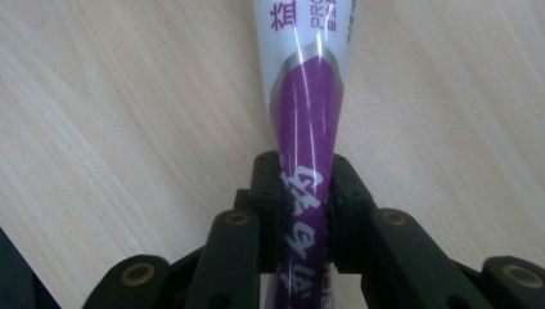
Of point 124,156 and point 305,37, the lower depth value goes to point 305,37.
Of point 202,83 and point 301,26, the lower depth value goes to point 301,26.
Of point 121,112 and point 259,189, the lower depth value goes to point 259,189.
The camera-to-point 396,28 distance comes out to 119 mm.
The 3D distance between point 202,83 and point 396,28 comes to 86 mm.
